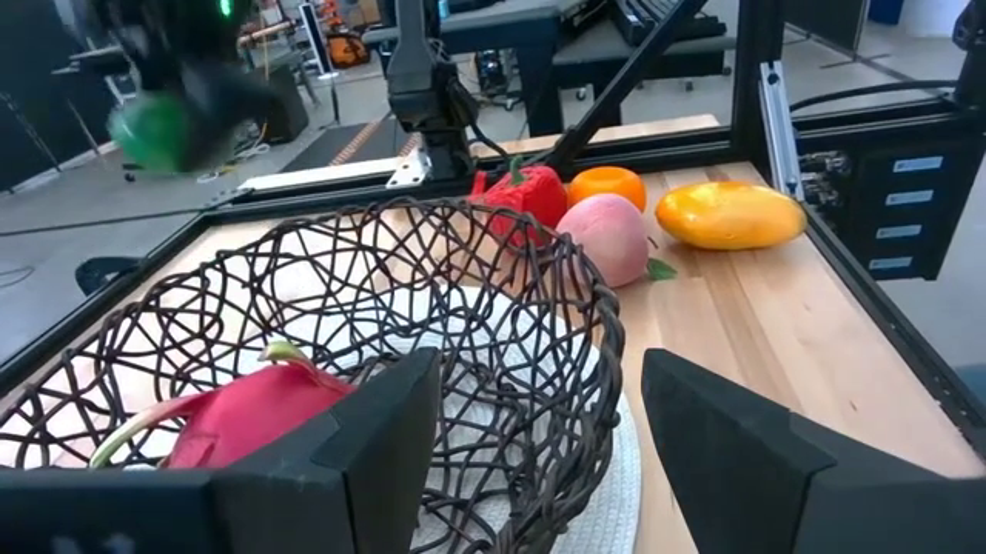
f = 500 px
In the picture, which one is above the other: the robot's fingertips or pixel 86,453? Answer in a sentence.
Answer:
The robot's fingertips appear above pixel 86,453 in the picture.
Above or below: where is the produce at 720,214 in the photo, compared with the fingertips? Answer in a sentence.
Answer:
The produce at 720,214 appears above the fingertips in the photo.
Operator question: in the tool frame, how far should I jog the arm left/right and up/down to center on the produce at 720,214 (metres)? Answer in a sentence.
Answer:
Aligning the claw with the produce at 720,214 in the gripper's frame takes 0.183 m right and 0.036 m down.
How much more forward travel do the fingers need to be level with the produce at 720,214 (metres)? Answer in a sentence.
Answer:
Along the gripper's pointing direction, the produce at 720,214 lies ahead of the fingertips by 0.333 m.
